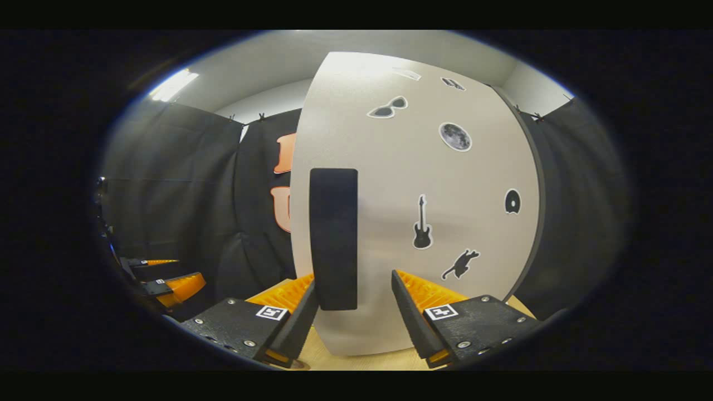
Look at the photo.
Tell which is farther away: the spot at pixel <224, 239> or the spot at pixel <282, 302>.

The spot at pixel <224, 239>

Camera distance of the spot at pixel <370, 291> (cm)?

15 cm

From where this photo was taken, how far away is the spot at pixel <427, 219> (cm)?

15 cm

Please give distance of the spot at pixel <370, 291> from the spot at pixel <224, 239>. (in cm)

100 cm

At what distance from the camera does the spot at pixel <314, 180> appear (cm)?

11 cm

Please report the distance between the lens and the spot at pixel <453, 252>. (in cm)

15 cm

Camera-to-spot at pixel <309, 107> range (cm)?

14 cm

